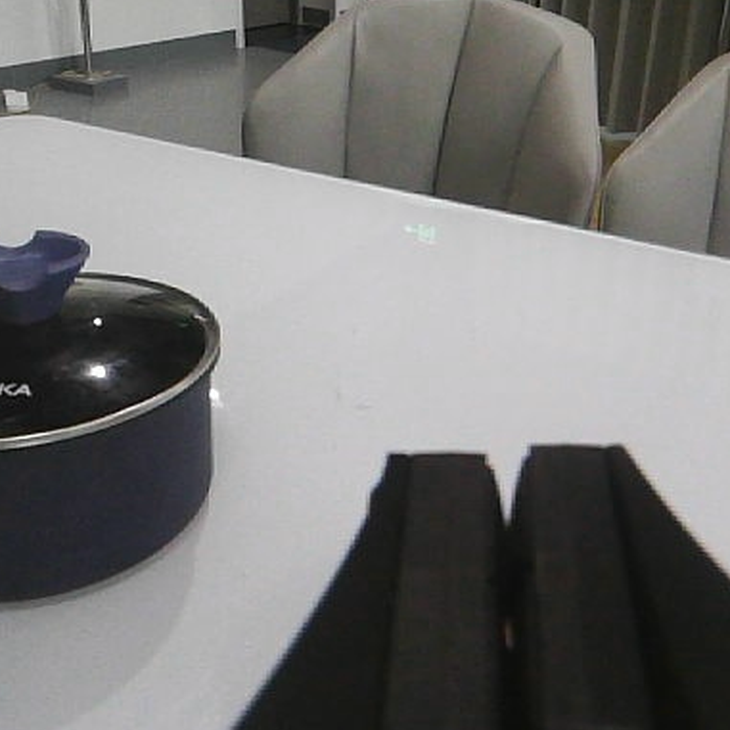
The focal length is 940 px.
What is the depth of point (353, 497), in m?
0.51
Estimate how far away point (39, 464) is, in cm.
38.5
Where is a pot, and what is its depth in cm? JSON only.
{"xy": [45, 458], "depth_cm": 38.5}
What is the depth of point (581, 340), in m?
0.71
